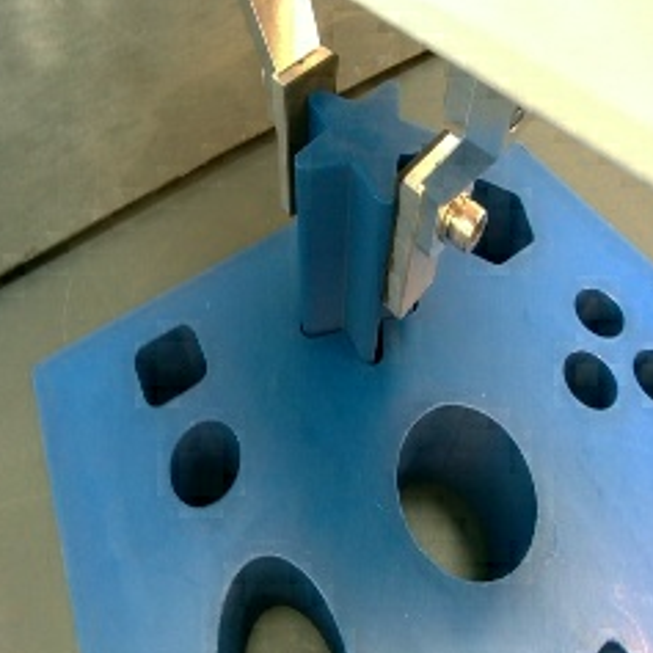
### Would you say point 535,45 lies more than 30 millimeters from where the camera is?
Yes.

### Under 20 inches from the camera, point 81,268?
Yes.

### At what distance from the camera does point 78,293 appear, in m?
Somewhere near 0.236 meters.

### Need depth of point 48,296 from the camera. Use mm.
Estimated at 234 millimeters.

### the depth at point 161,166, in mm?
267 millimeters, roughly.

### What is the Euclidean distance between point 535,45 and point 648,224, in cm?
Somewhere around 25.7 centimeters.

